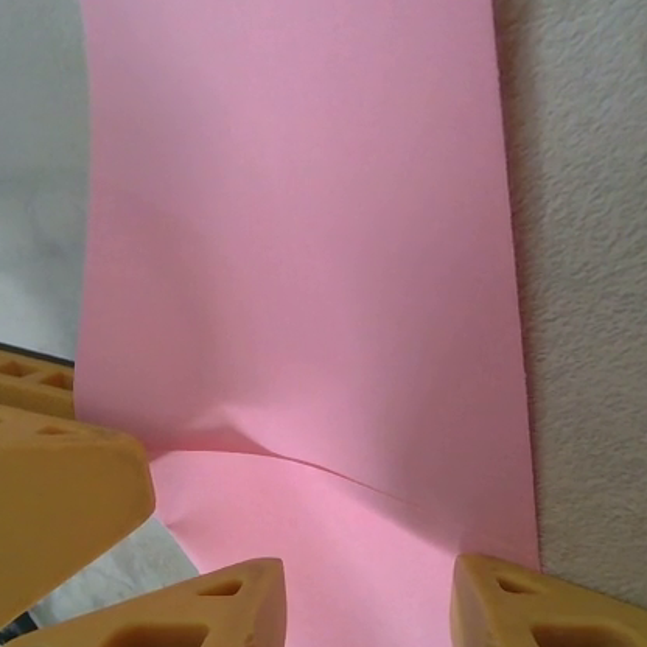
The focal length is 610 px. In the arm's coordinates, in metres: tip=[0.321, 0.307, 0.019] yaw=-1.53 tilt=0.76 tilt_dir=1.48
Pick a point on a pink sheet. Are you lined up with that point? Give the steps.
Pink sheet: pixel (302, 302)
Where the gripper would land if it went straight down: (409, 557)
Gap right in the picture ≈ -0.022 m
Gap up in the picture ≈ 0.038 m
Picture right, in the arm's axes = (cos(yaw), sin(yaw)) = (cos(-1.53), sin(-1.53)) = (0.041, -0.999)
Picture up, in the arm's axes = (-sin(yaw), cos(yaw)) = (0.999, 0.041)
Move = gap right · picture right + gap up · picture up = -0.022 · (0.041, -0.999) + 0.038 · (0.999, 0.041) = (0.037, 0.024) m
Goal = tip + move = (0.321, 0.307) + (0.037, 0.024) = (0.358, 0.331) m
Length of the move = √(0.037² + 0.024²) = 0.044 m
Lined up (within 0.02 m)? 0.044 ≥ 0.02, so no
